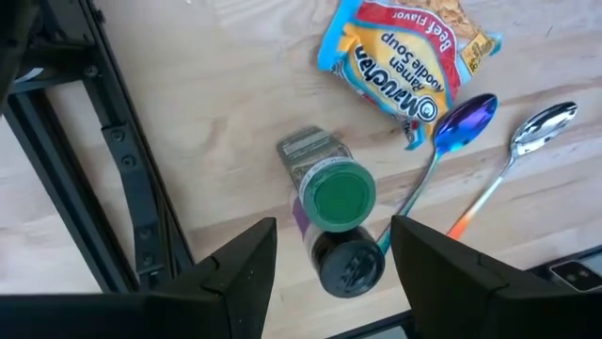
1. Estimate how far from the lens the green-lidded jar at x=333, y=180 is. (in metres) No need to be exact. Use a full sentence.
The green-lidded jar at x=333, y=180 is at a depth of 0.17 m.
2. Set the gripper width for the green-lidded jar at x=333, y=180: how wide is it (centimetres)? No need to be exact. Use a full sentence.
The true width of the green-lidded jar at x=333, y=180 is 4 cm.
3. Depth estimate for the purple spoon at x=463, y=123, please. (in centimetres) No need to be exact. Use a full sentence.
The purple spoon at x=463, y=123 lies at roughly 27 cm from the camera.
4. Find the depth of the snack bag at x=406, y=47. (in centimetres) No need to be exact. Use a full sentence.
The distance between the lens and the snack bag at x=406, y=47 is 22 cm.
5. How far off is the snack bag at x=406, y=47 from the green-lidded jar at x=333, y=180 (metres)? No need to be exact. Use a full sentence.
The vector from the green-lidded jar at x=333, y=180 to the snack bag at x=406, y=47 has a length of 0.12 m.
